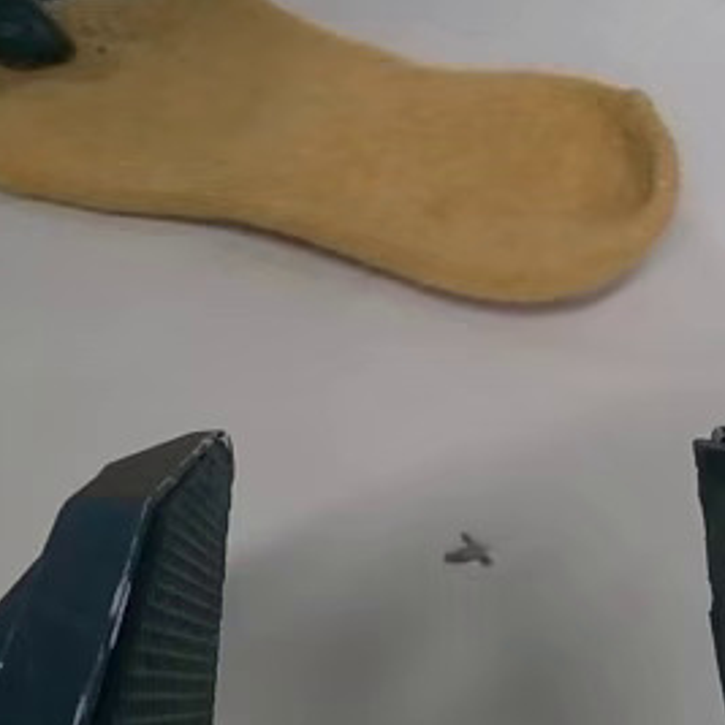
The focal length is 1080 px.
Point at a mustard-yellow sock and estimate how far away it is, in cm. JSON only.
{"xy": [509, 188], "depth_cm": 25.1}
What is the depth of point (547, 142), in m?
0.263
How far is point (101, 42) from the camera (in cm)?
26.0
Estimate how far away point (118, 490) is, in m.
0.080
